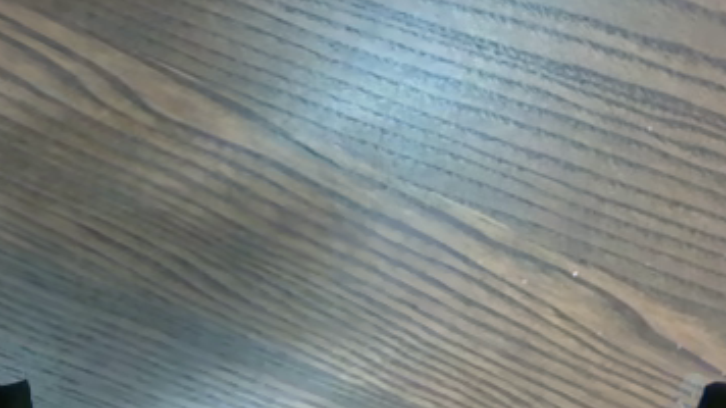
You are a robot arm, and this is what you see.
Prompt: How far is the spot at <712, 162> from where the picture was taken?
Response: 250 mm

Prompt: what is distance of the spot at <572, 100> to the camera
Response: 235 mm

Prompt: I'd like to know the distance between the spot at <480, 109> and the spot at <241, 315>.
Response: 108 mm

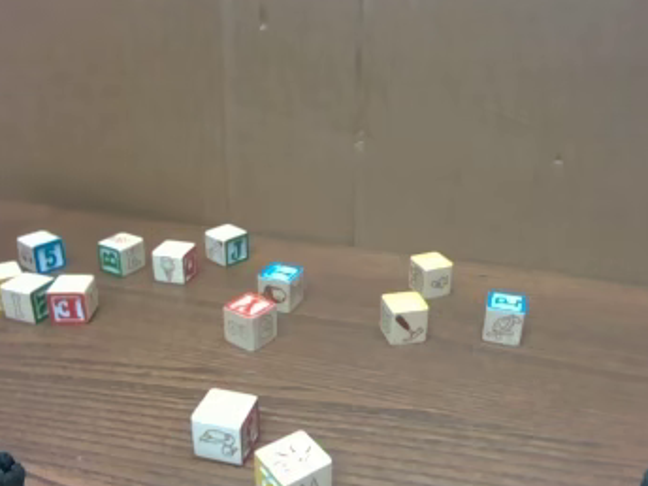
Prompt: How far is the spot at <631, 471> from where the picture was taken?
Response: 348 mm

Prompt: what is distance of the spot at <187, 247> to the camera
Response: 566 mm

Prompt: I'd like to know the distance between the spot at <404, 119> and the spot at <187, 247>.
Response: 238 mm

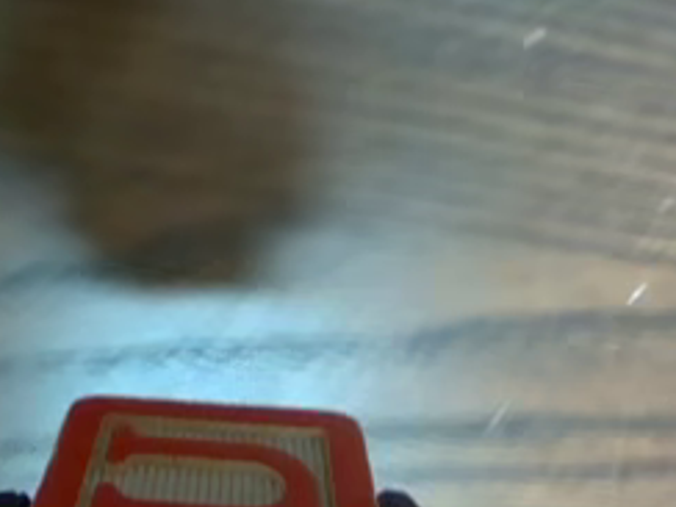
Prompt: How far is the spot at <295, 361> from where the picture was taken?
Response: 134 mm

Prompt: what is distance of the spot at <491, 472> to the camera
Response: 148 mm

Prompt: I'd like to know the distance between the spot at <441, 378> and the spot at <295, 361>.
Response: 22 mm

